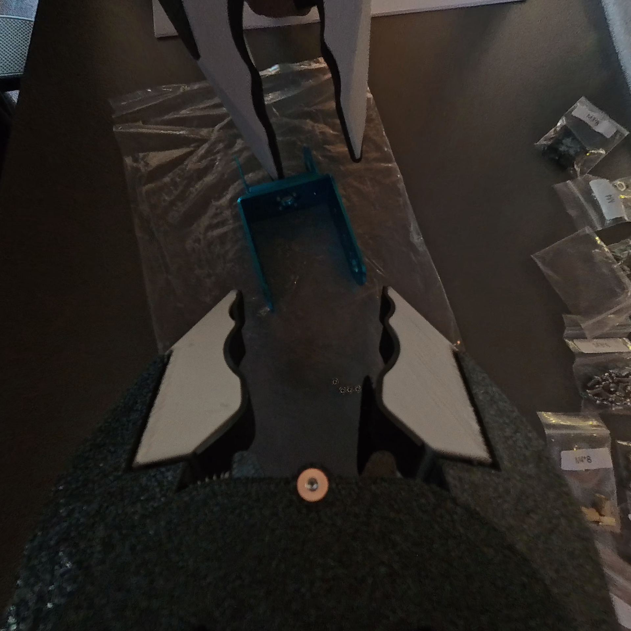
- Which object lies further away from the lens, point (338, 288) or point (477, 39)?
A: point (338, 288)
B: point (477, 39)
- B
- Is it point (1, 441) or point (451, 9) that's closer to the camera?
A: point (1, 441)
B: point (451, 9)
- A
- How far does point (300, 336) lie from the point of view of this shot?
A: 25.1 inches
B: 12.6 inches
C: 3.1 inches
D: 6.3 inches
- D
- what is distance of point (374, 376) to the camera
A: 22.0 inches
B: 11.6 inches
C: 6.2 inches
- C
